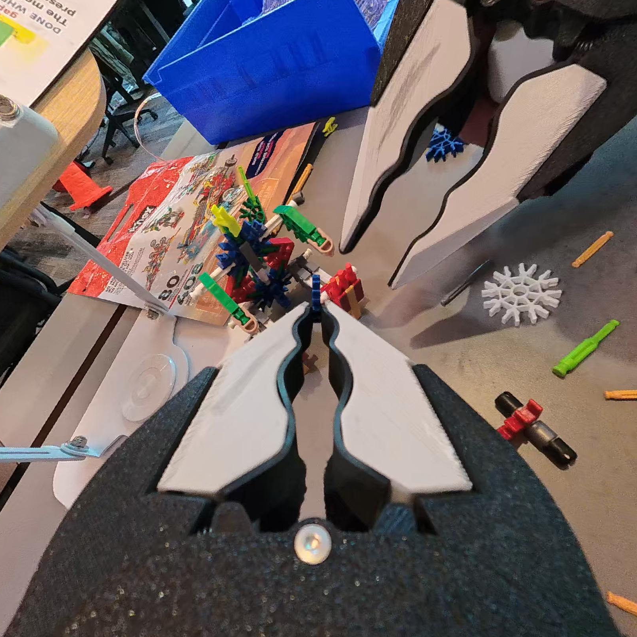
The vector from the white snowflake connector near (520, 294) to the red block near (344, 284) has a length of 4 in.
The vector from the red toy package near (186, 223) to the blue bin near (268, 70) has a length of 7 in.
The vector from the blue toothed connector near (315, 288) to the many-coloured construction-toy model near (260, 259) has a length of 3 in.
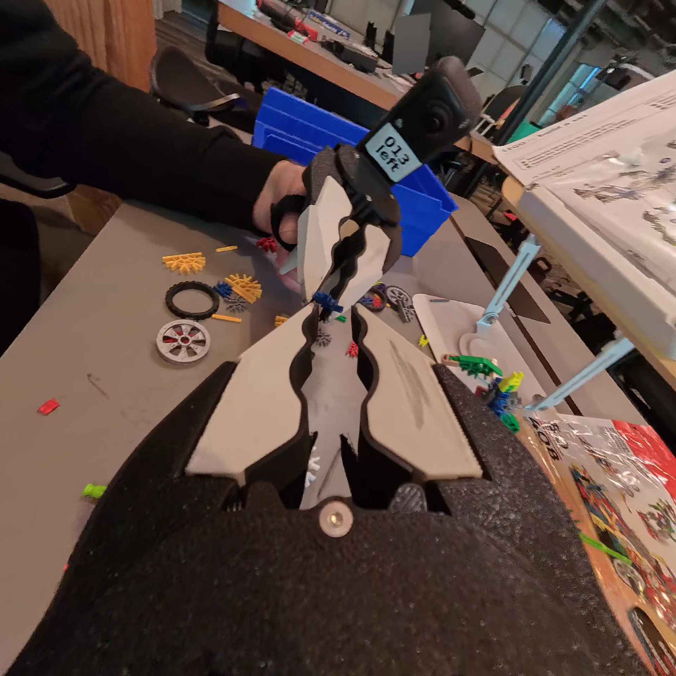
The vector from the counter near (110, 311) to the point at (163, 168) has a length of 6 in.
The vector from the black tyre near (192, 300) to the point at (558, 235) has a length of 14 in.
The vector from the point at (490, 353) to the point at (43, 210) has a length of 24 in.
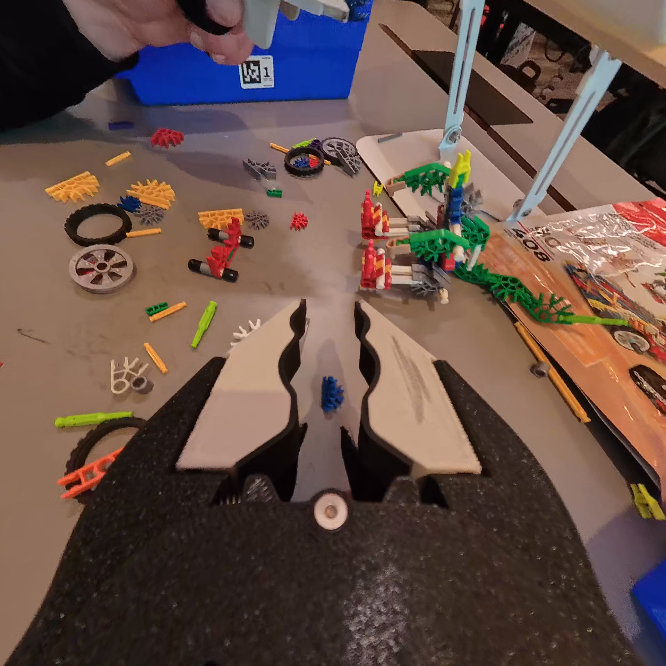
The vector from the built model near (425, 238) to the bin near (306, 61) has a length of 13 in.
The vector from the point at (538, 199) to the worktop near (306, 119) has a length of 11 in.
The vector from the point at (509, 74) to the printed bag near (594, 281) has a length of 95 in.
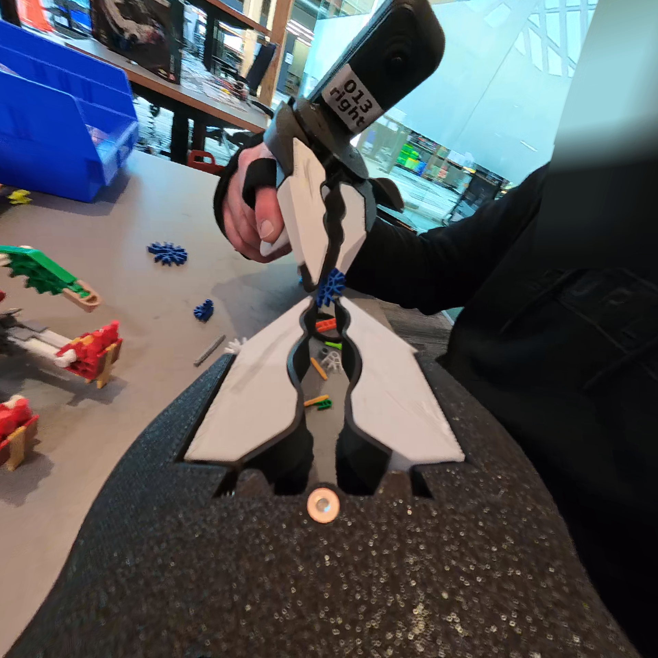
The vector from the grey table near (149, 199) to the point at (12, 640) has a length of 16 in.
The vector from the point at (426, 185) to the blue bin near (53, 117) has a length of 179 in.
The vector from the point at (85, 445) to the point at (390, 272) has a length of 15 in.
